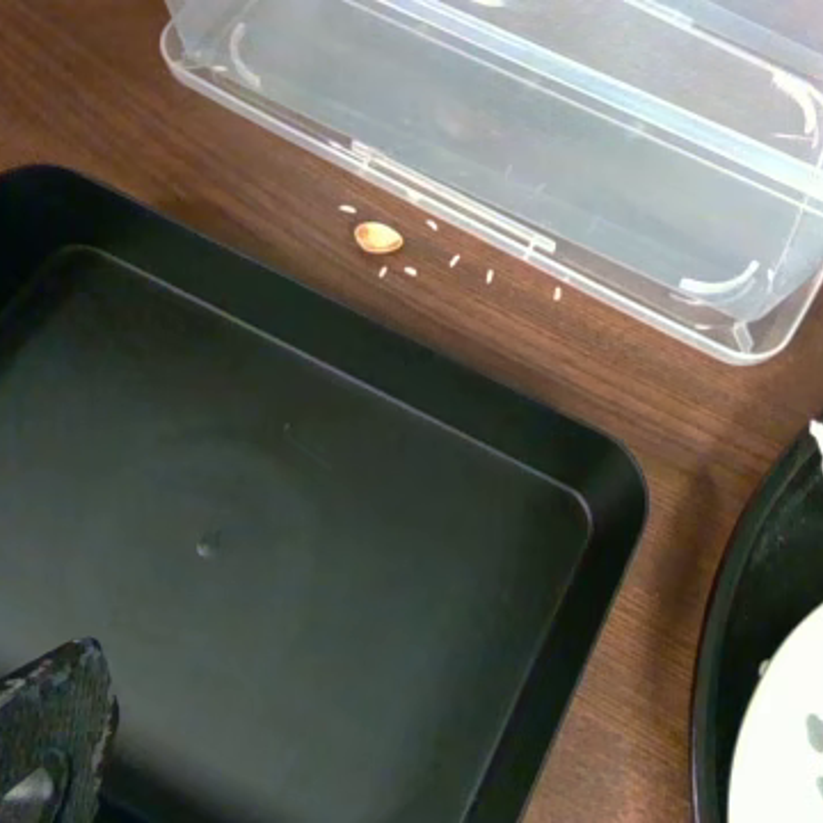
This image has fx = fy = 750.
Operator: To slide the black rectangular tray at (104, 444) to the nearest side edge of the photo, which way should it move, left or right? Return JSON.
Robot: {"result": "left"}
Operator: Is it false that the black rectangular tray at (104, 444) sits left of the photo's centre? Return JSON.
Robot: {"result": "no"}
